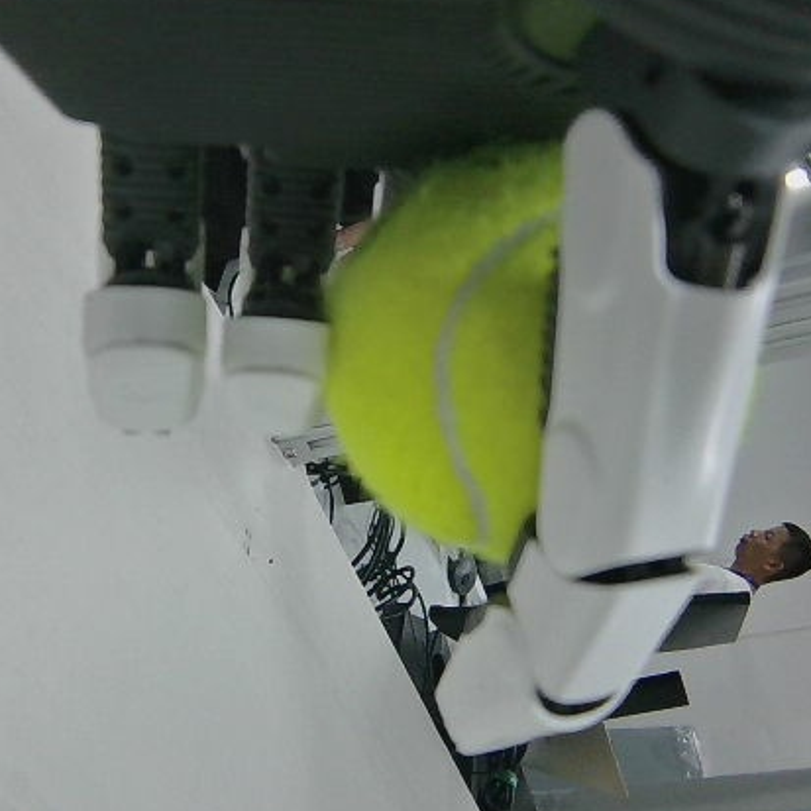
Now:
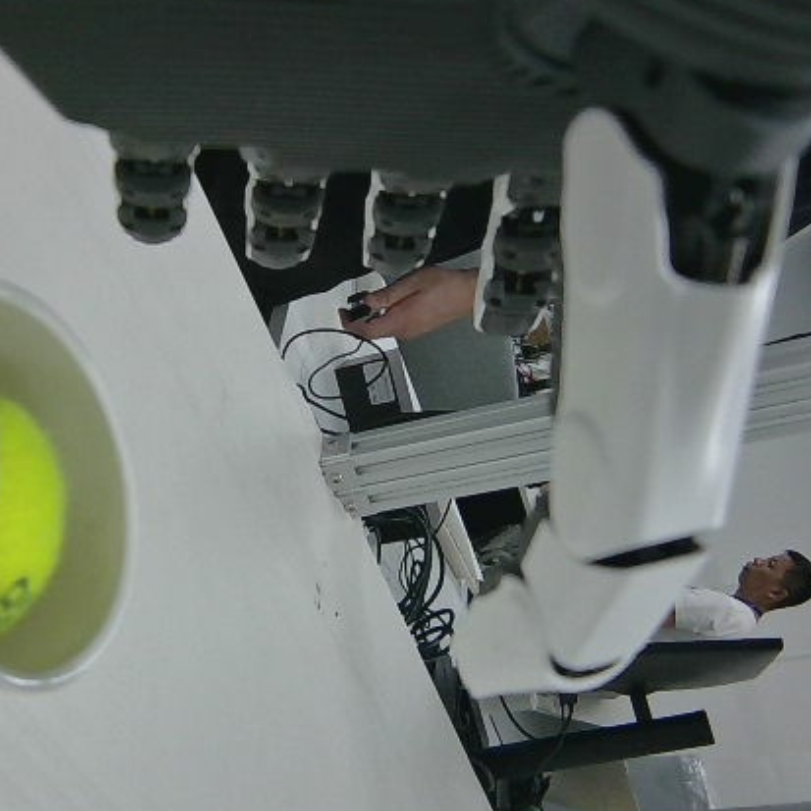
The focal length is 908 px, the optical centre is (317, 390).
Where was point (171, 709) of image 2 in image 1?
[53, 642]
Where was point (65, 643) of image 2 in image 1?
out of view
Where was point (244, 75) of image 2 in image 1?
on the gripper
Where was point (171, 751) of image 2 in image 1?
[51, 684]
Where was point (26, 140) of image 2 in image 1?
out of view
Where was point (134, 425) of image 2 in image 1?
[16, 345]
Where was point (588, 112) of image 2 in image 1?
on the gripper
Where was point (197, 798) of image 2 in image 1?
[82, 735]
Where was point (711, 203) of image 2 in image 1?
on the gripper
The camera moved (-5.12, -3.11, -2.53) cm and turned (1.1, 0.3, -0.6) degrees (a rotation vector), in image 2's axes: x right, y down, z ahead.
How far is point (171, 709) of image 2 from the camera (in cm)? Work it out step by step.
Same point in image 1: (53, 642)
Lens distortion: small
Without the rotation = (53, 642) rotated by (-1.1, -0.3, 0.6) degrees = (44, 658)
Parallax in x = 44 - 171 = -127 px
Pixels from centre = 44 - 317 = -273 px
Depth = (focal length * move right - pixels from centre * move ahead) / parallax = (908 * (-5.12) - (-273) * (-2.53)) / (-127) = (-4648.96 - 690.69) / (-127) = -5339.65 / (-127) = 42.0 cm
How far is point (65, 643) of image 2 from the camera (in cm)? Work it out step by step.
Same point in image 1: out of view, so can't triangulate
Depth by eye: about 21.1 cm
